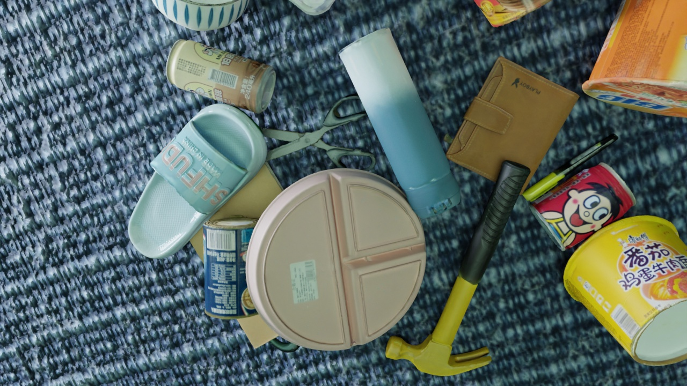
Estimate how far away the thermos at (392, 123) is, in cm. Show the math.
Opposite edges: (362, 37), (443, 211)
Physical size across the line of sight ≈ 22.2 cm
Size in pixels = √((443 − 362)² + (211 − 37)²) = 192 px
Focal length ≈ 490 px
Depth = focal length × physical size / size in pixels = 490 × 22.2 / 192 = 56.7 cm
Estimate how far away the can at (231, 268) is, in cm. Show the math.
Opposite edges: (230, 218), (229, 318)
Physical size across the line of sight ≈ 12.2 cm
Size in pixels = √((230 − 229)² + (318 − 218)²) = 100 px
Depth = focal length × physical size / size in pixels = 490 × 12.2 / 100 = 59.8 cm
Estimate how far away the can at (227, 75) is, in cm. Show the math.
Opposite edges: (167, 57), (273, 92)
Physical size across the line of sight ≈ 13.2 cm
Size in pixels = √((273 − 167)² + (92 − 57)²) = 112 px
Depth = focal length × physical size / size in pixels = 490 × 13.2 / 112 = 57.8 cm
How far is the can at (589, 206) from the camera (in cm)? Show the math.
Opposite edges: (545, 230), (623, 180)
Physical size across the line of sight ≈ 10.7 cm
Size in pixels = √((623 − 545)² + (230 − 180)²) = 93 px
Depth = focal length × physical size / size in pixels = 490 × 10.7 / 93 = 56.4 cm
